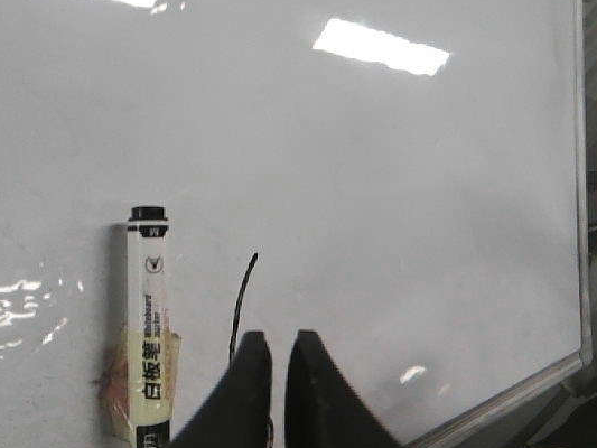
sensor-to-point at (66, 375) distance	21.3 centimeters
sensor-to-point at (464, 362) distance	41.9 centimeters
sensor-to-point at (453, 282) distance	40.2 centimeters
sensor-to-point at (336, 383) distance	9.1 centimeters
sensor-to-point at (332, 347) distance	31.6 centimeters
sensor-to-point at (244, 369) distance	9.4 centimeters
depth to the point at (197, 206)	24.8 centimeters
